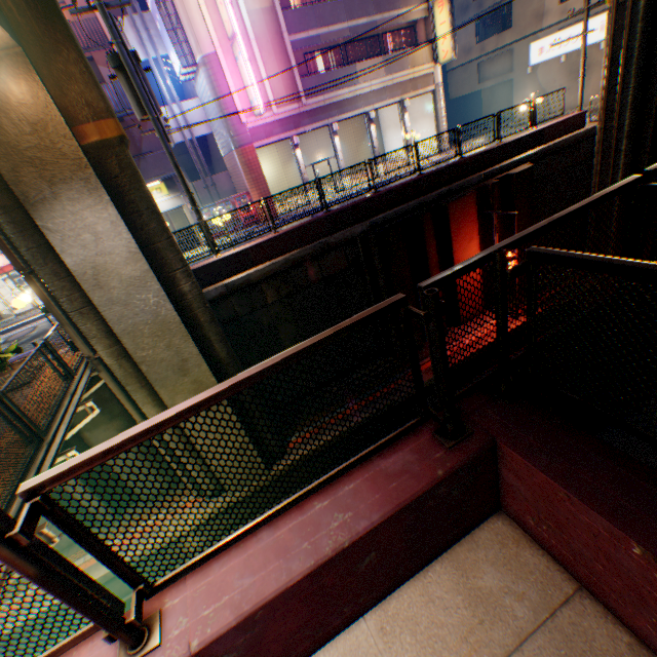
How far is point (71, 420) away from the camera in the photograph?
7578mm

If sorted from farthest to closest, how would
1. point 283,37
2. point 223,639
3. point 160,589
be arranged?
point 283,37, point 160,589, point 223,639

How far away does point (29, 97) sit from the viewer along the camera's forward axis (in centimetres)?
627

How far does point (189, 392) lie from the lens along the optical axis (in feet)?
31.6

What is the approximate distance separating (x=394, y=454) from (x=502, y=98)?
4383 cm

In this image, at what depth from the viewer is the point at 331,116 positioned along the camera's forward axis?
69.9 feet

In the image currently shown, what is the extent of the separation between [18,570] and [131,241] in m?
7.69

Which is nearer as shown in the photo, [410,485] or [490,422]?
[410,485]

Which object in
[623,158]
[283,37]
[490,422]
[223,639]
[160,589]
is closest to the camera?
[223,639]

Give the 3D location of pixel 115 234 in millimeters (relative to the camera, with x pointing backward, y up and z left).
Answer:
(-7574, 2166, 4911)

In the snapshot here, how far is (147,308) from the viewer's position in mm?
8383

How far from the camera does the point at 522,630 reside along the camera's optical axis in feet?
7.43

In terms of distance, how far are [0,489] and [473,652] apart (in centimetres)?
642

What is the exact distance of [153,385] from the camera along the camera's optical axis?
9109 millimetres

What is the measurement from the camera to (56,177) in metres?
6.82

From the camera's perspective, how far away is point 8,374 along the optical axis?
28.7 ft

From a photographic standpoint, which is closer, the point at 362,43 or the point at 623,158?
the point at 623,158

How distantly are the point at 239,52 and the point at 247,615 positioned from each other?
73.2 feet

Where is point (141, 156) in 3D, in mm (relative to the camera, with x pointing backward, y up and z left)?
(-18266, 9561, 10417)

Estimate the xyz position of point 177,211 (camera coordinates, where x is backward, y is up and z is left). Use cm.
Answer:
(-2222, 788, 1024)

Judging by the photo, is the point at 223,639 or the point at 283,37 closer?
the point at 223,639

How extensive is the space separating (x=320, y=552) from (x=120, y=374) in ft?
29.3

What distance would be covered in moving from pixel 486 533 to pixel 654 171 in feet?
11.4
